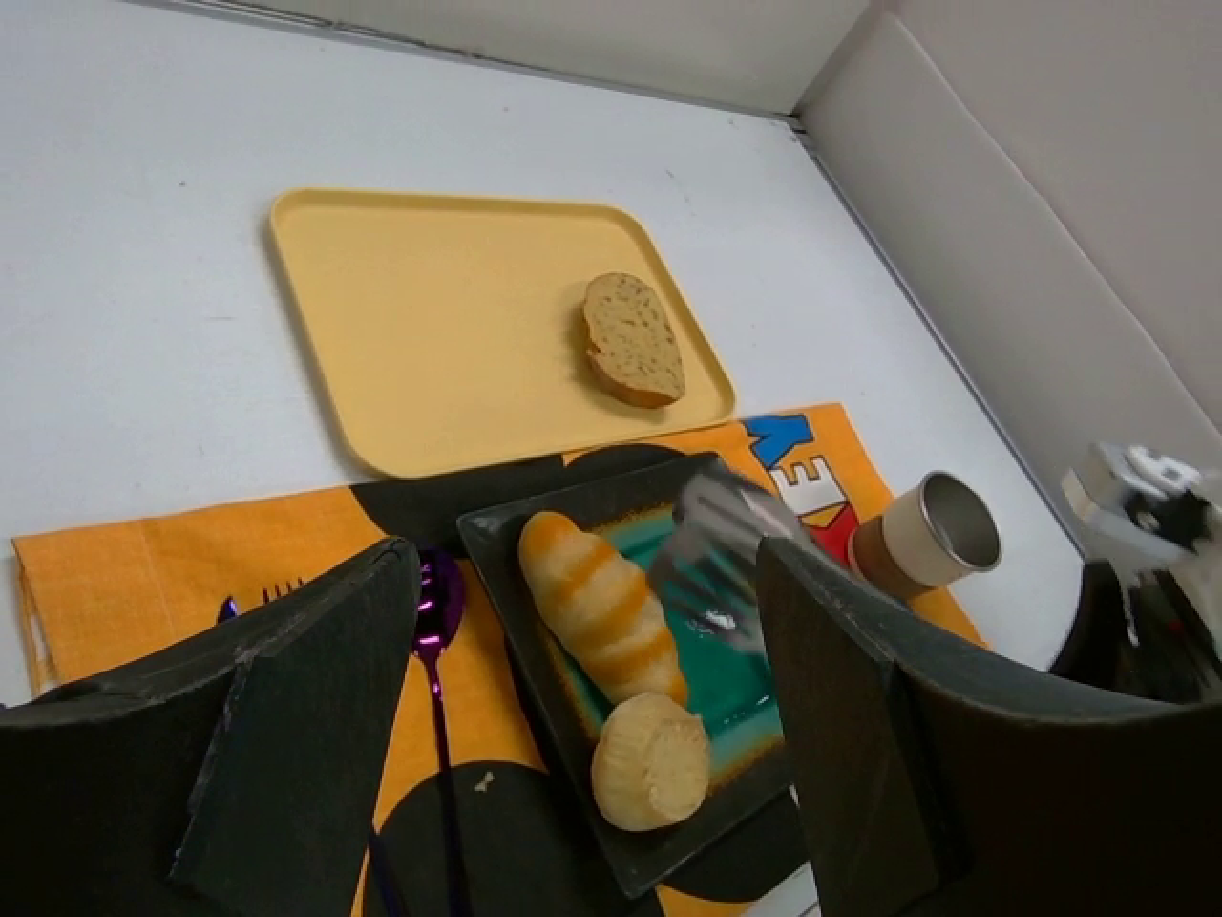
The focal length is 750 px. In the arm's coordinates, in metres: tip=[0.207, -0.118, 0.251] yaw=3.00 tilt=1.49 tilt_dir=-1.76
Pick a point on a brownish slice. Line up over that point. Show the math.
Brownish slice: at (631, 335)
Going straight down, the gripper lands at: (349, 780)
Offset right in the picture: about 0.137 m
Offset up in the picture: about 0.310 m
Picture right, in the arm's axes = (cos(yaw), sin(yaw)) = (cos(3.00), sin(3.00)) = (-0.990, 0.141)
Picture up, in the arm's axes = (-sin(yaw), cos(yaw)) = (-0.141, -0.990)
Move = offset right * picture right + offset up * picture up = 0.137 * (-0.990, 0.141) + 0.310 * (-0.141, -0.990) = (-0.179, -0.288) m
Target = tip + move = (0.207, -0.118) + (-0.179, -0.288) = (0.028, -0.406) m
Length of the move = sqrt((-0.179)^2 + (-0.288)^2) = 0.339 m
Lined up to begin with (within 0.02 m)? 0.339 >= 0.02, so no
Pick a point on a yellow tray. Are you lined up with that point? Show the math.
Yellow tray: at (440, 304)
Going straight down, the gripper lands at: (349, 780)
Offset right in the picture: about 0.003 m
Offset up in the picture: about 0.298 m
Picture right, in the arm's axes = (cos(yaw), sin(yaw)) = (cos(3.00), sin(3.00)) = (-0.990, 0.141)
Picture up, in the arm's axes = (-sin(yaw), cos(yaw)) = (-0.141, -0.990)
Move = offset right * picture right + offset up * picture up = 0.003 * (-0.990, 0.141) + 0.298 * (-0.141, -0.990) = (-0.045, -0.295) m
Target = tip + move = (0.207, -0.118) + (-0.045, -0.295) = (0.162, -0.413) m
Length of the move = sqrt((-0.045)^2 + (-0.295)^2) = 0.298 m
Lined up (within 0.02 m)? 0.298 >= 0.02, so no
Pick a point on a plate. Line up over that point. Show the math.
Plate: at (625, 507)
Going straight down, the gripper lands at: (349, 780)
Offset right in the picture: about 0.134 m
Offset up in the picture: about 0.170 m
Picture right, in the arm's axes = (cos(yaw), sin(yaw)) = (cos(3.00), sin(3.00)) = (-0.990, 0.141)
Picture up, in the arm's axes = (-sin(yaw), cos(yaw)) = (-0.141, -0.990)
Move = offset right * picture right + offset up * picture up = 0.134 * (-0.990, 0.141) + 0.170 * (-0.141, -0.990) = (-0.157, -0.149) m
Target = tip + move = (0.207, -0.118) + (-0.157, -0.149) = (0.050, -0.267) m
Length of the move = sqrt((-0.157)^2 + (-0.149)^2) = 0.216 m
Lined up to begin with (within 0.02 m)? 0.216 >= 0.02, so no
